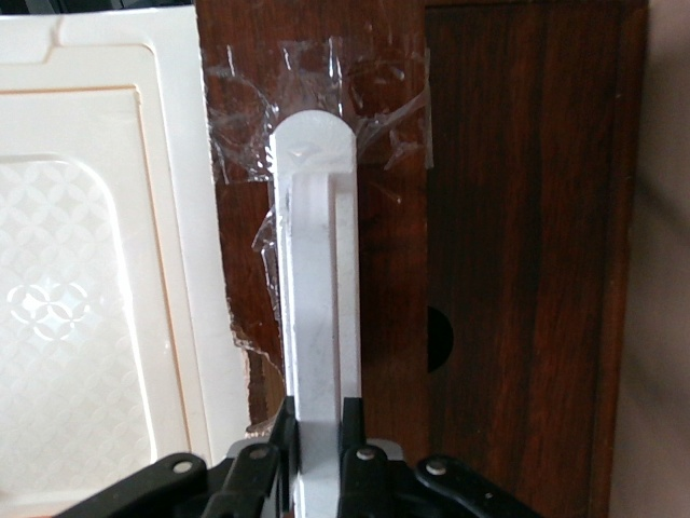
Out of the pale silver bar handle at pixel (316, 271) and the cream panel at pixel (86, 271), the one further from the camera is the cream panel.
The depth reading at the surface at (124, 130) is 213 mm.
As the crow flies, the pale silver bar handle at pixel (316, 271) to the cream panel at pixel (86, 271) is 174 mm.
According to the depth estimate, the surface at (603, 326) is 229 mm from the camera.
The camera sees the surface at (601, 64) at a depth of 203 mm.
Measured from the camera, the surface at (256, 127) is 146 mm away.
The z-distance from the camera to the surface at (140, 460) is 258 mm.
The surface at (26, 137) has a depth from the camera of 213 mm.
